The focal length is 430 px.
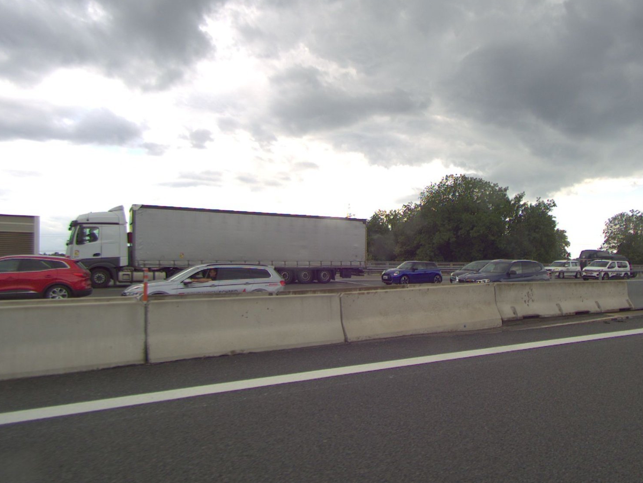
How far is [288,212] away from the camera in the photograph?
2533 centimetres

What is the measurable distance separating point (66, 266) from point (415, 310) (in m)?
11.9

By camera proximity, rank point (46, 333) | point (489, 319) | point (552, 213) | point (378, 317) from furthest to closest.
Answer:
point (552, 213)
point (489, 319)
point (378, 317)
point (46, 333)

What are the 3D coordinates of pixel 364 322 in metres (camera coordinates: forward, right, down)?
(7.61, 0.78, 1.40)

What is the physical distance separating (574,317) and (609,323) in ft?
2.41

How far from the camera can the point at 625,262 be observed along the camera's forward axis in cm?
3545

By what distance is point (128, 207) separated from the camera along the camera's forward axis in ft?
71.4

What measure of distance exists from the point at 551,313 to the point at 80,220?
803 inches

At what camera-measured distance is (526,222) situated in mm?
70805

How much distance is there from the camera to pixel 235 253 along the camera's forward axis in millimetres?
23998

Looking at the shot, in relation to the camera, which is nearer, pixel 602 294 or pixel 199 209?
pixel 602 294

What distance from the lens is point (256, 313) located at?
22.1ft

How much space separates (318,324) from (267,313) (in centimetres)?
92

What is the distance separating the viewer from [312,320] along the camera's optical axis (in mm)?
7178

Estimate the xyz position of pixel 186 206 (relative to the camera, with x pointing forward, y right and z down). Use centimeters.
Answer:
(2278, -697, -175)

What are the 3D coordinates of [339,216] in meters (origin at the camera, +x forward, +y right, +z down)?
(26.69, 1.17, -1.51)

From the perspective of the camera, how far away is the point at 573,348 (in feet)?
21.8

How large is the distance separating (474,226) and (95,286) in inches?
2688

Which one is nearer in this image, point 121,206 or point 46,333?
point 46,333

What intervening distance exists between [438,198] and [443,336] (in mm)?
73789

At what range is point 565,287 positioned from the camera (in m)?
10.6

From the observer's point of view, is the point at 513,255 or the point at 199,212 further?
the point at 513,255

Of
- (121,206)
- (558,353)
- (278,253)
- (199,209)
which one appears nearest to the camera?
(558,353)
